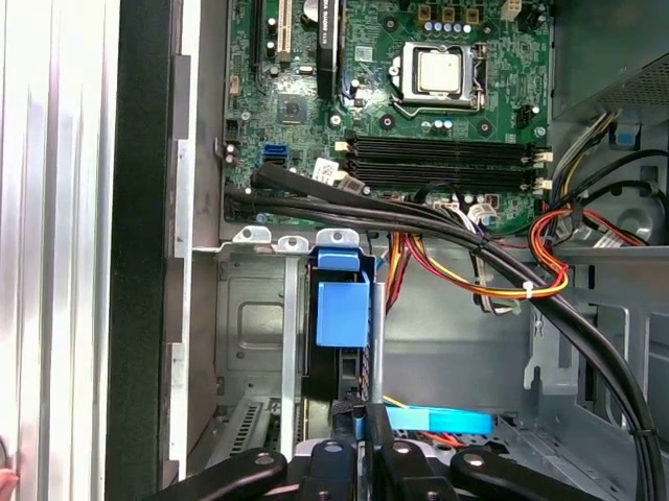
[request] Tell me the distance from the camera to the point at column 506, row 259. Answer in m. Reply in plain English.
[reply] Seen from the camera, the point at column 506, row 259 lies at a depth of 0.246 m.
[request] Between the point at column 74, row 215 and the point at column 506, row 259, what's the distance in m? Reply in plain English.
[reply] The Euclidean distance from the point at column 74, row 215 to the point at column 506, row 259 measures 0.310 m.
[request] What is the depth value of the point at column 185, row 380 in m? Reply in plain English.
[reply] The distance from the camera to the point at column 185, row 380 is 0.156 m.
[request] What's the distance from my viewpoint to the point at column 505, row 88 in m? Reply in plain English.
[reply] In this image, the depth of the point at column 505, row 88 is roughly 0.316 m.
